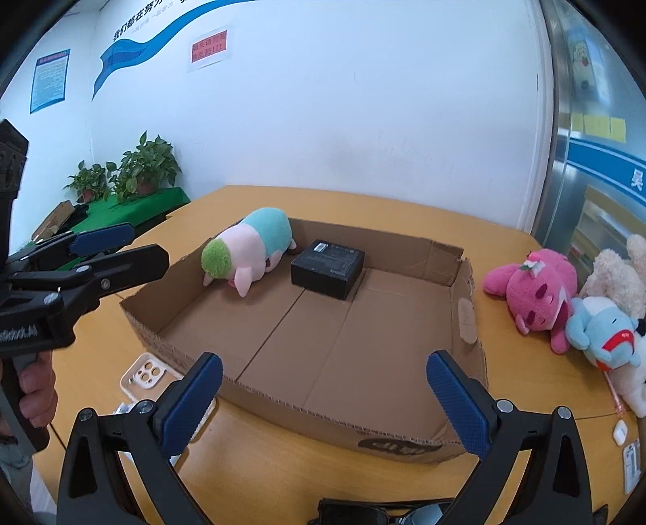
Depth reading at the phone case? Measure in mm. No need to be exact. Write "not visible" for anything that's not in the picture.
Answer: 266 mm
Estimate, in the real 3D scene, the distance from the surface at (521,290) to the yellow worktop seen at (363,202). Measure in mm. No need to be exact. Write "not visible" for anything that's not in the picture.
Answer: 616 mm
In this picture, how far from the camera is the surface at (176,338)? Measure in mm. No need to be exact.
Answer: 321 mm
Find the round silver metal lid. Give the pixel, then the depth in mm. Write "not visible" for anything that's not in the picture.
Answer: not visible
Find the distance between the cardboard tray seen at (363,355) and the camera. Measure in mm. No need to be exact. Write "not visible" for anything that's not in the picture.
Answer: 311 mm
